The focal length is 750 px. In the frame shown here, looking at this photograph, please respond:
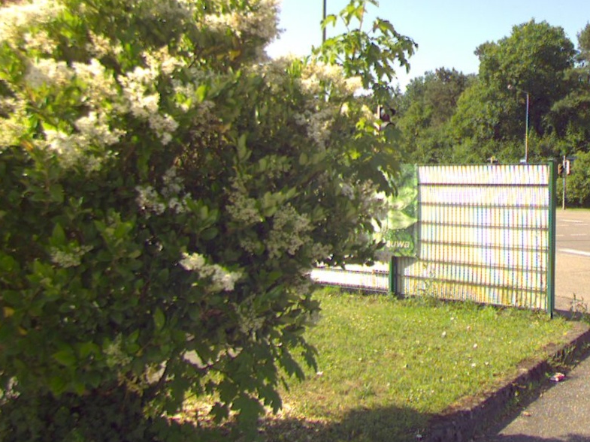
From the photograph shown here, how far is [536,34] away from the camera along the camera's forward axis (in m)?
61.2

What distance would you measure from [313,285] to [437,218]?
6.21 feet

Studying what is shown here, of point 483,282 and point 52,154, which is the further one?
point 483,282

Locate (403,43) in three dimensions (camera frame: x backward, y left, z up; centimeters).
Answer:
(-378, -56, 88)

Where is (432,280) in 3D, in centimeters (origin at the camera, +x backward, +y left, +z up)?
(-798, -150, -62)

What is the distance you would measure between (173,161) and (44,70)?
0.65 meters

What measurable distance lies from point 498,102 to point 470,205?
56489mm

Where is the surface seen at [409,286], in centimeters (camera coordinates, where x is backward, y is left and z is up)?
(-826, -129, -70)

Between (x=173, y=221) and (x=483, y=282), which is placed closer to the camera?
(x=173, y=221)

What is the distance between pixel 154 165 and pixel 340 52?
126 centimetres

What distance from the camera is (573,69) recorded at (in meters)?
58.5

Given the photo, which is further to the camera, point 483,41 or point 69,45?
point 483,41

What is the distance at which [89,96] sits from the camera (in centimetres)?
239

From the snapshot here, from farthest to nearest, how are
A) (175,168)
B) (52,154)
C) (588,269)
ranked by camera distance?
(588,269)
(175,168)
(52,154)

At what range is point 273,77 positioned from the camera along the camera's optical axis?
11.2 feet

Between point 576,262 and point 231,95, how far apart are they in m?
10.8

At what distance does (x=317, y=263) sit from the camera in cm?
924

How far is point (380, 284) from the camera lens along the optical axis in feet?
28.1

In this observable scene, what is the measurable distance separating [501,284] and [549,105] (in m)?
58.1

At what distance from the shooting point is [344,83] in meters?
3.43

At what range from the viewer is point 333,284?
8.95m

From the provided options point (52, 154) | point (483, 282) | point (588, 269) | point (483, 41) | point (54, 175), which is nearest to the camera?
point (52, 154)

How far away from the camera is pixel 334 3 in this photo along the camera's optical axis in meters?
3.70
